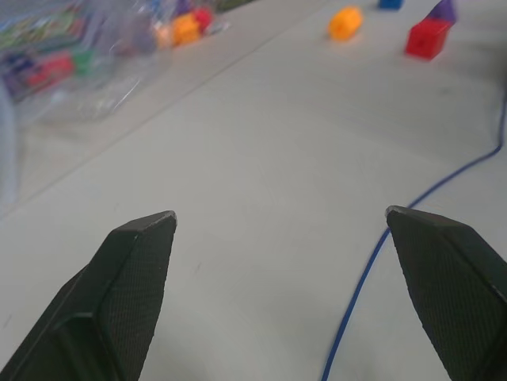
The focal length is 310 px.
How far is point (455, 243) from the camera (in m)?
0.068
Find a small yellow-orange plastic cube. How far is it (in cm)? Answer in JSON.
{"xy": [345, 23], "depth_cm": 36.8}
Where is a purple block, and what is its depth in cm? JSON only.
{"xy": [442, 12], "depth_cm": 35.0}
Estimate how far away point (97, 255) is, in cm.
6.7
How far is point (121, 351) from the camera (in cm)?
6.2
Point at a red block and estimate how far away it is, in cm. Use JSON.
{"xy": [428, 35], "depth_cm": 30.8}
